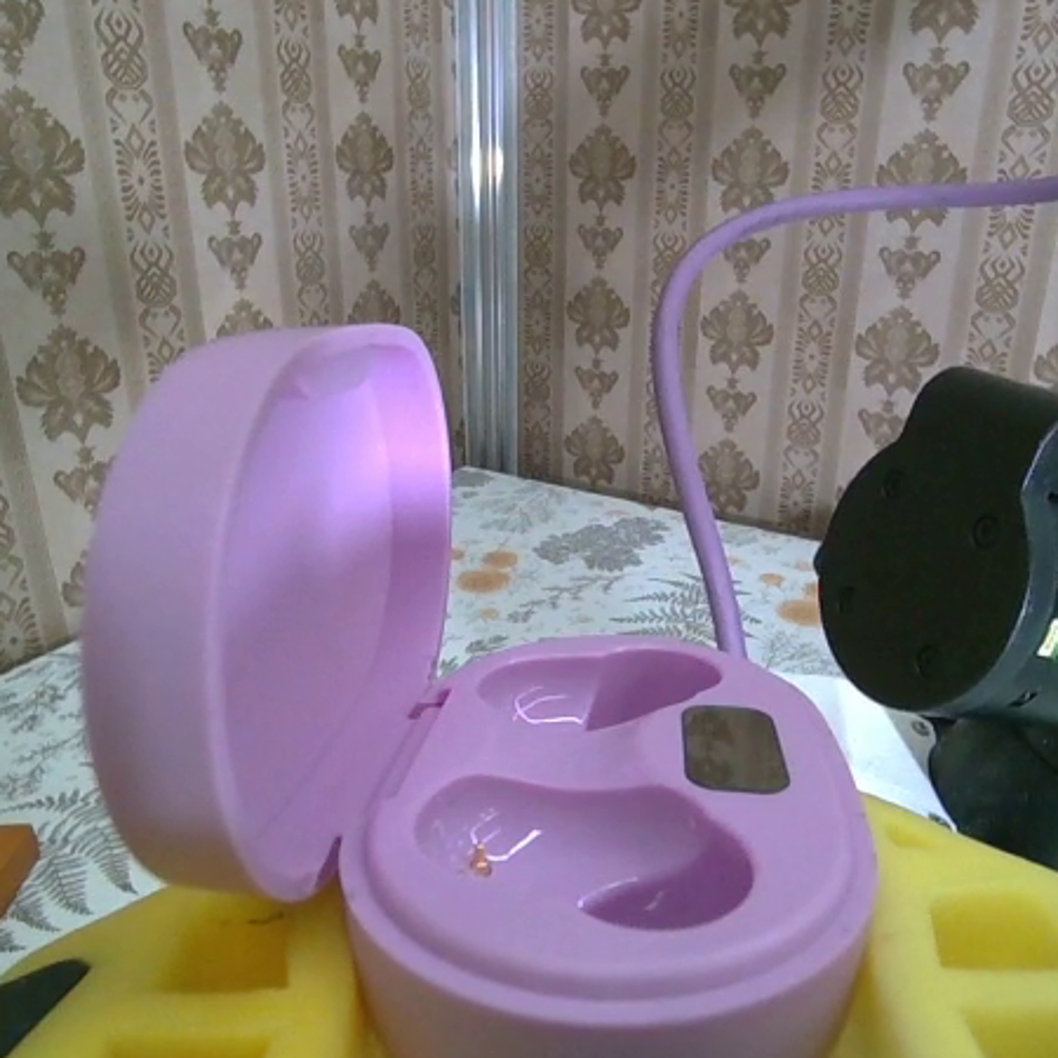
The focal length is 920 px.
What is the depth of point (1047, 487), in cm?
16.6
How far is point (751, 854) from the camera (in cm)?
6.3
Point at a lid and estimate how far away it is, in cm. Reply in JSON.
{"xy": [266, 612], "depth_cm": 7.3}
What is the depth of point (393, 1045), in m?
0.059
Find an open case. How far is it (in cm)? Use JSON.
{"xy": [617, 871], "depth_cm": 6.8}
